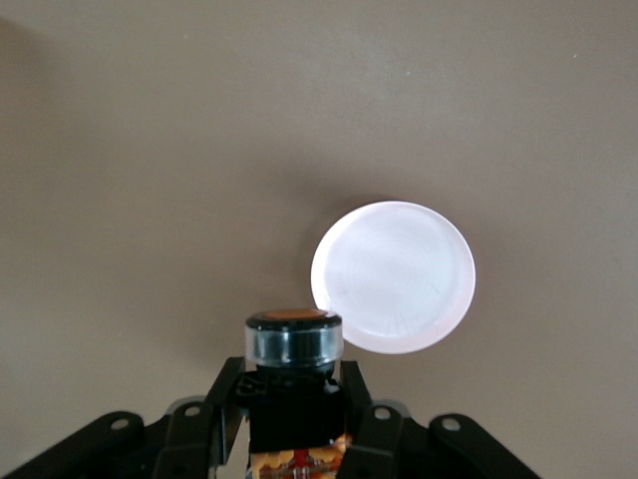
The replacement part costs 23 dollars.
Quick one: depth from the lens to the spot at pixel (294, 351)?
It's about 132 mm away.
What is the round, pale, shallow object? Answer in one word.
Plate
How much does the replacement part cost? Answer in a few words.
23 dollars
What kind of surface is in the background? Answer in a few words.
A plain grey-brown surface
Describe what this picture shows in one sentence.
A black gripper holds a bottle-like object with a dark, clear-rimmed cap near a round, pale pinkish-white plate on a plain grey-brown surface.
